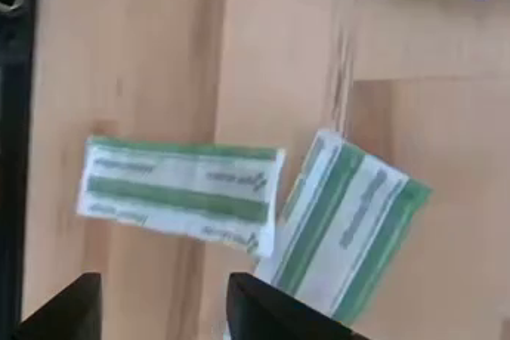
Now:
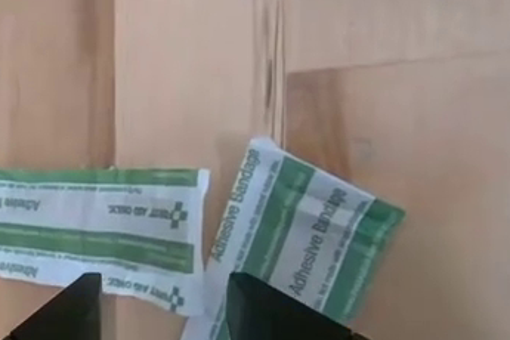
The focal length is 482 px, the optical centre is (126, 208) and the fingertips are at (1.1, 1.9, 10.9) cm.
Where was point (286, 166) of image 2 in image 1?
[343, 151]
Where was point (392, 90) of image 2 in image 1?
[432, 100]
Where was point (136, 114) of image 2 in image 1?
[234, 105]
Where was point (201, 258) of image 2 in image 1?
[274, 215]
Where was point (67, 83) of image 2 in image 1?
[182, 79]
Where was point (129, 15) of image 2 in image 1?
[235, 30]
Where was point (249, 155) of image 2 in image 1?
[316, 141]
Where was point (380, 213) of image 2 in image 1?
[413, 190]
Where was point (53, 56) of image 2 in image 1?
[173, 58]
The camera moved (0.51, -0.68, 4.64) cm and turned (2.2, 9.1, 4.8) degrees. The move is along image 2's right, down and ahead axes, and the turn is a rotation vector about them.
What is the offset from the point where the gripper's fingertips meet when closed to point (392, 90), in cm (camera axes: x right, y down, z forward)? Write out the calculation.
In image 1: (432, 100)
Lens distortion: small
Corrected for the turn = (432, 100) rotated by (-2.2, -9.1, -4.8) degrees = (324, 107)
Parallax in x = 324 - 392 = -68 px
Pixels from centre = 324 - 126 = 198 px
Depth = (focal length × move right - pixels from centre × move ahead) / parallax = (482 × 0.51 - 198 × 4.64) / (-68) = (245.82 - 918.72) / (-68) = -672.9 / (-68) = 9.9 cm
Right of the camera = (x - centre x) × depth / focal length = (392 - 126) × 9.9 / 482 = 5.5 cm
Down from the camera = (y - centre y) × depth / focal length = (90 - 208) × 9.9 / 482 = -2.4 cm
Offset = (right, down, depth) - fingertips = (5.5, -2.4, 9.9) - (1.1, 1.9, 10.9) = (4.4, -4.3, -1.0) cm
Between the fingers? no
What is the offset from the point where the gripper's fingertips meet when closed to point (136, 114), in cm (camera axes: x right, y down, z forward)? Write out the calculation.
In image 1: (234, 105)
Lens distortion: small
Corrected for the turn = (234, 105) rotated by (-2.2, -9.1, -4.8) degrees = (147, 121)
Parallax in x = 147 - 136 = 11 px
Pixels from centre = 147 - 126 = 21 px
Depth = (focal length × move right - pixels from centre × move ahead) / parallax = (482 × 0.51 - 21 × 4.64) / 11 = (245.82 - 97.44) / 11 = 148.38 / 11 = 13.5 cm
Right of the camera = (x - centre x) × depth / focal length = (136 - 126) × 13.5 / 482 = 0.3 cm
Down from the camera = (y - centre y) × depth / focal length = (114 - 208) × 13.5 / 482 = -2.6 cm
Offset = (right, down, depth) - fingertips = (0.3, -2.6, 13.5) - (1.1, 1.9, 10.9) = (-0.8, -4.5, 2.6) cm
Between the fingers? no
